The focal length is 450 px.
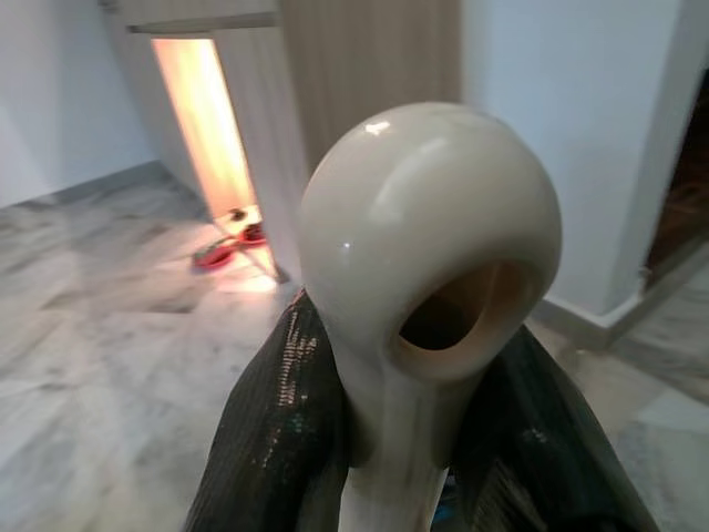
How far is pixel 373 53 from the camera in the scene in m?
0.941

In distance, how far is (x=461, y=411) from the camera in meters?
0.068

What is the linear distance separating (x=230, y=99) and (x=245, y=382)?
1.235 meters

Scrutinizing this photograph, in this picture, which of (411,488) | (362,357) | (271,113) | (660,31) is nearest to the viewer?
(362,357)

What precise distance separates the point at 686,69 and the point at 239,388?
1.024 m

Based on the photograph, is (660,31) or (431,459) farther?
(660,31)

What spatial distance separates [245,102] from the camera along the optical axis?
1106mm

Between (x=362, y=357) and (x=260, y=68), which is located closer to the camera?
(x=362, y=357)

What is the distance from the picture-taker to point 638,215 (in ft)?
3.014

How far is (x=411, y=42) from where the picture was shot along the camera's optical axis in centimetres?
97.8

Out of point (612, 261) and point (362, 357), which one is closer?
point (362, 357)

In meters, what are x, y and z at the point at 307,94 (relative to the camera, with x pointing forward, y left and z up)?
(0.896, 0.097, 0.339)

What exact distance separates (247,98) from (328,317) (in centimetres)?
113.4

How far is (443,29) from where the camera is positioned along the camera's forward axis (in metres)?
1.012

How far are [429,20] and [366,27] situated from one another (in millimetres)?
167

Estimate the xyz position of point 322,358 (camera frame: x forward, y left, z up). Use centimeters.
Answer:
(6.8, 0.5, -1.4)

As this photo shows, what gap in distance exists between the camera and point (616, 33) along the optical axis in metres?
0.826

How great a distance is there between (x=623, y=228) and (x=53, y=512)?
1310mm

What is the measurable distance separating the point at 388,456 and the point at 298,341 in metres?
0.023

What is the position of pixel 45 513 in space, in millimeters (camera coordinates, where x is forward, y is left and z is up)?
(931, 639, -513)

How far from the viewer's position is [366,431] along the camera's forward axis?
0.223 ft

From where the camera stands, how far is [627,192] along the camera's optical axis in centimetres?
89.4

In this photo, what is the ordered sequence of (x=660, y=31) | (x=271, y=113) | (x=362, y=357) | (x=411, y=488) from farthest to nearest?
(x=271, y=113) → (x=660, y=31) → (x=411, y=488) → (x=362, y=357)
